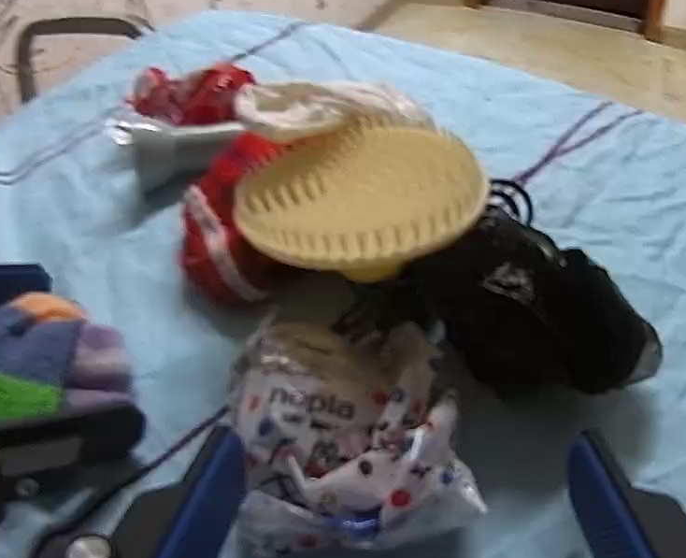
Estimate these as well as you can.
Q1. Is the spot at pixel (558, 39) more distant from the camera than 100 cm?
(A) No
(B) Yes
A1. (B)

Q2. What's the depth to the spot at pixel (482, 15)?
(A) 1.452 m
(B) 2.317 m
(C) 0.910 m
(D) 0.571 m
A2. (B)

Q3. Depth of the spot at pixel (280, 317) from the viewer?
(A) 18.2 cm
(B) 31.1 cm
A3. (A)

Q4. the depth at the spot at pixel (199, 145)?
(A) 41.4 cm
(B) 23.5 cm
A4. (B)

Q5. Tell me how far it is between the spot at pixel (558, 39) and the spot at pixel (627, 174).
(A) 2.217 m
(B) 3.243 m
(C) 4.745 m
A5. (A)

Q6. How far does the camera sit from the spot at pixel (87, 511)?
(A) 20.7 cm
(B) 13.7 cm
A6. (B)

